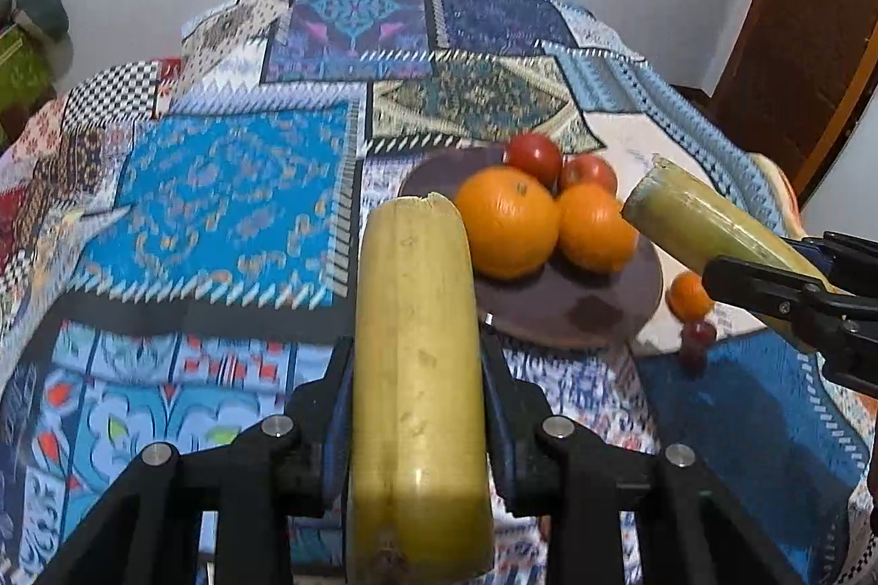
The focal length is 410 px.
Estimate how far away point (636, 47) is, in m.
1.604
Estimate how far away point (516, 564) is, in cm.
13.5
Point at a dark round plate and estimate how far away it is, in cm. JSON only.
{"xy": [570, 308], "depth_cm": 24.4}
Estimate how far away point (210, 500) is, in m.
0.061
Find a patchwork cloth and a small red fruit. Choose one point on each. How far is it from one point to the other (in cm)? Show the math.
Patchwork cloth: pixel (175, 281), depth ≈ 22.8 cm
Small red fruit: pixel (528, 151), depth ≈ 29.9 cm
Difference across the image ≈ 25.5 cm
Depth difference = 29.9 − 22.8 = 7.1 cm
Total distance = √(difference across the image² + depth difference²) = √(25.5² + 7.1²) = 26.5 cm
